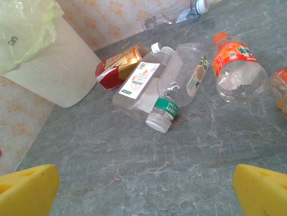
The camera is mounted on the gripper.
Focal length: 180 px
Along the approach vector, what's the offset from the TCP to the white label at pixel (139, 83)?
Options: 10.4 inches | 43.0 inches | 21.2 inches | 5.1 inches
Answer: 10.4 inches
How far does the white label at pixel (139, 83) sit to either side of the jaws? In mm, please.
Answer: left: 12 millimeters
